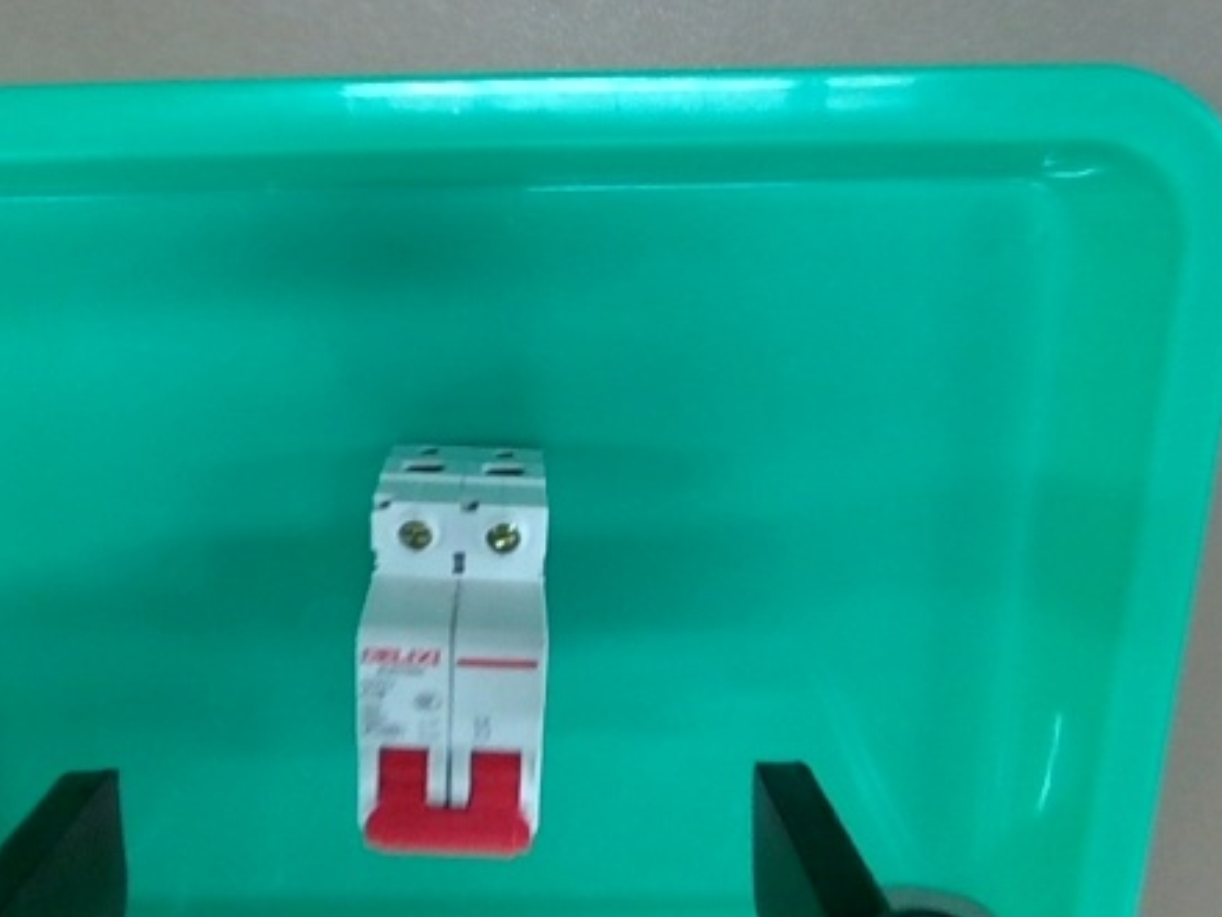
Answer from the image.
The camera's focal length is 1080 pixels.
A gripper closing on the breaker needs an opening of about 3 cm.
